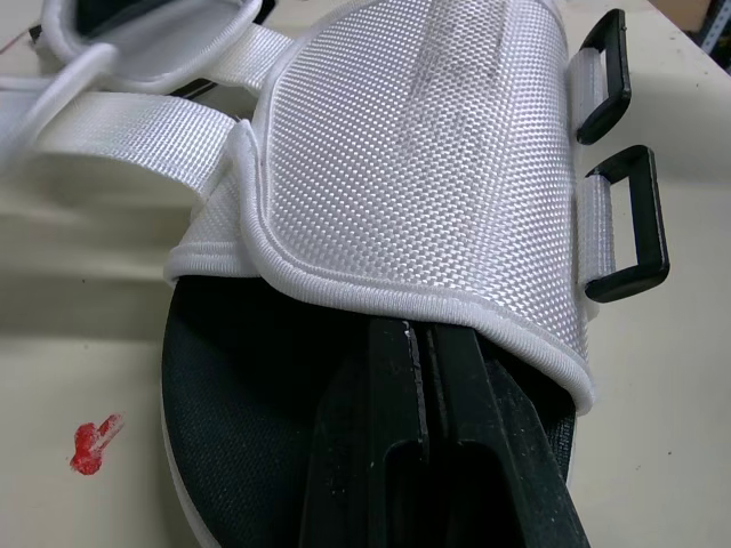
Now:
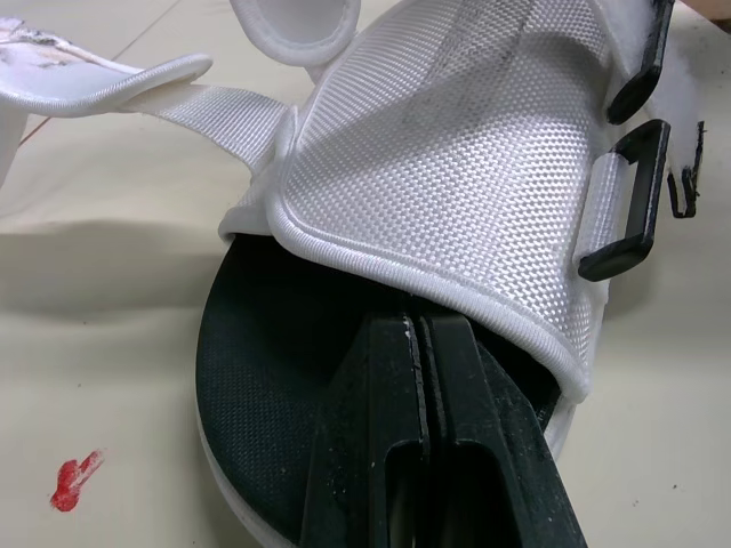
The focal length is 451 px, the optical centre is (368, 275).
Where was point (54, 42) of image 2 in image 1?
out of view
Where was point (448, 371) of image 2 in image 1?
on the gripper
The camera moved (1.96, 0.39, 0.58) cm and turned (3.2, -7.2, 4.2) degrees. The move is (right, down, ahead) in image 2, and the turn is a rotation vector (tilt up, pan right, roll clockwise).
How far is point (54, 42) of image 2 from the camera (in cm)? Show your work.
Match in image 1: out of view, so can't triangulate
Depth by eye ~ 13.0 cm
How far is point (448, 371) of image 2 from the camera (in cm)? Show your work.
Match in image 1: it moves with the camera, so can't triangulate
Depth by eye ~ 6.5 cm
